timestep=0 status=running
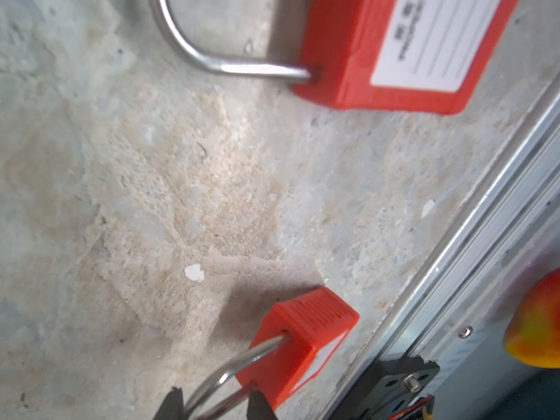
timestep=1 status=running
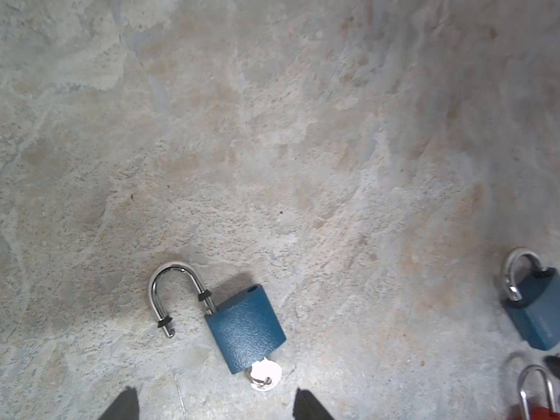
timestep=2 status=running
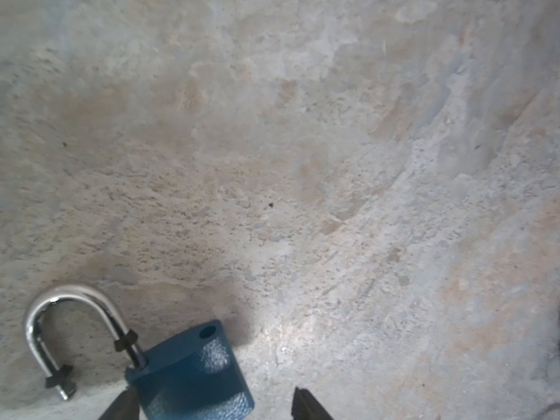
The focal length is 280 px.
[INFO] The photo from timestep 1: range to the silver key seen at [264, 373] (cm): 16.3
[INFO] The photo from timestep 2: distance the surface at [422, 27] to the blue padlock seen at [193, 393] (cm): 14.9
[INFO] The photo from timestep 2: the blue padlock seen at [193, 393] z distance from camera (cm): 8.9
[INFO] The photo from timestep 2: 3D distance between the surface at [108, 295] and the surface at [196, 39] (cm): 8.4
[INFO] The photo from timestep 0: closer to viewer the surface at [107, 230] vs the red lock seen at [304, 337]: surface at [107, 230]
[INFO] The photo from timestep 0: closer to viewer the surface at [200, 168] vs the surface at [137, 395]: surface at [200, 168]
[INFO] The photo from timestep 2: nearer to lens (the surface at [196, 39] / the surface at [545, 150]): surface at [196, 39]
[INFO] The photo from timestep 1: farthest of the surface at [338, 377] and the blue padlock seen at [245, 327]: surface at [338, 377]
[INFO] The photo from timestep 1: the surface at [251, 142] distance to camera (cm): 17.9
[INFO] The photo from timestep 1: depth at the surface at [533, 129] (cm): 28.2
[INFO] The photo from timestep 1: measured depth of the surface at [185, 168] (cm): 16.0
